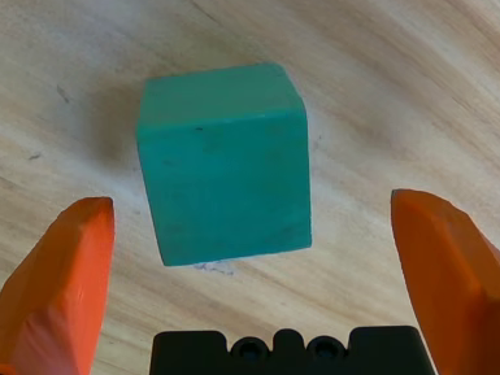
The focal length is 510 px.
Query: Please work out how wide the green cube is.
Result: About 3.9 cm across.
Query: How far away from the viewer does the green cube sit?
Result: Its depth is about 11.9 cm.
